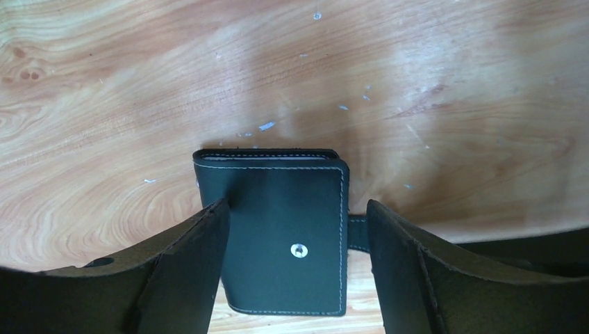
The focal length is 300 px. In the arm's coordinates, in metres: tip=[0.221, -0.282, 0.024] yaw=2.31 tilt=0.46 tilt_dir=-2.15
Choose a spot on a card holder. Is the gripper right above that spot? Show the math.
Card holder: at (283, 186)
Where the gripper would land: (297, 204)
Error right in the image ≈ -0.008 m
Error up in the image ≈ 0.010 m
Image right, in the arm's axes = (cos(yaw), sin(yaw)) = (cos(2.31), sin(2.31)) = (-0.674, 0.739)
Image up, in the arm's axes = (-sin(yaw), cos(yaw)) = (-0.739, -0.674)
Move = error right · image right + error up · image up = -0.008 · (-0.674, 0.739) + 0.010 · (-0.739, -0.674) = (-0.002, -0.013) m
Target = tip + move = (0.221, -0.282) + (-0.002, -0.013) = (0.219, -0.295) m
Distance to move = √((-0.002)² + (-0.013)²) = 0.013 m
Lined up (within 0.02 m)? 0.013 < 0.02, so yes
